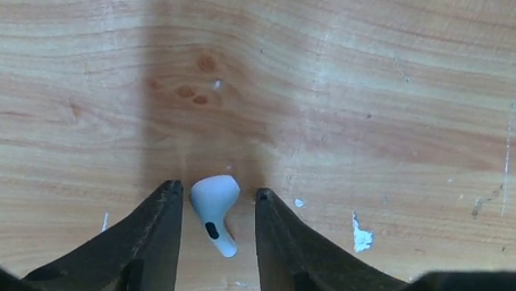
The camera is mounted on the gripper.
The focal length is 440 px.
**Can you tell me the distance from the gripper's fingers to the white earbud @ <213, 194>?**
1 millimetre

